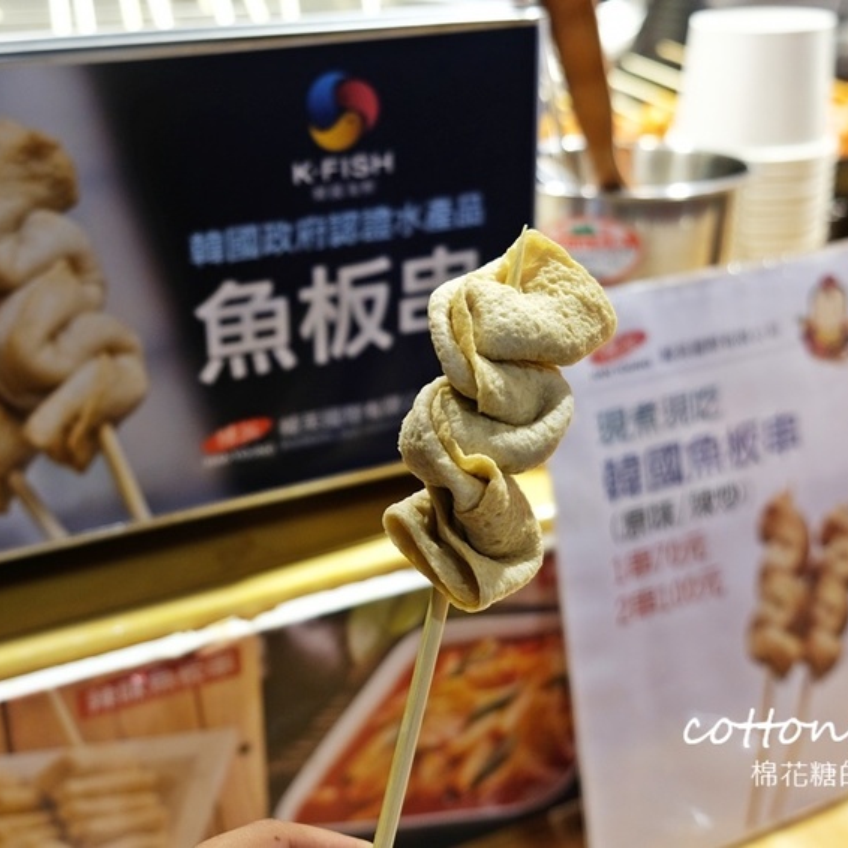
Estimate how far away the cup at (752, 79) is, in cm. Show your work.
Edge pixels: (682, 78), (833, 78)
Real size ≈ 9.9 cm
Size in pixels = 833 - 682 = 151 px
Focal length ≈ 990 px
Depth = focal length * real size / size in pixels = 990 * 9.9 / 151 = 64.9 cm
